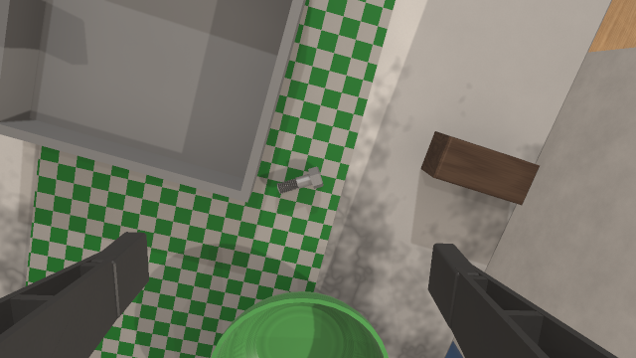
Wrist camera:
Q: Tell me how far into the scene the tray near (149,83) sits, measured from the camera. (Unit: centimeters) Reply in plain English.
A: The estimated depth of the tray near (149,83) from the camera is 24.9 cm.
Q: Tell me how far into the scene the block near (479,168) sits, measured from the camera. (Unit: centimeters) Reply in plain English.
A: The estimated depth of the block near (479,168) from the camera is 24.8 cm.
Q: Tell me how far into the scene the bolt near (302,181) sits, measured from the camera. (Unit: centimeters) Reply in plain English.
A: The estimated depth of the bolt near (302,181) from the camera is 26.2 cm.
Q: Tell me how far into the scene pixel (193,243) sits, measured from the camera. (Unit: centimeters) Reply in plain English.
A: The estimated depth of pixel (193,243) from the camera is 27.9 cm.
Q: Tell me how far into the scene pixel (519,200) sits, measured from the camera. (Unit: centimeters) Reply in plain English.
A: The estimated depth of pixel (519,200) from the camera is 25.4 cm.
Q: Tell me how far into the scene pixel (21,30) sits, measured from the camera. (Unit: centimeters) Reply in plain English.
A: The estimated depth of pixel (21,30) from the camera is 22.3 cm.
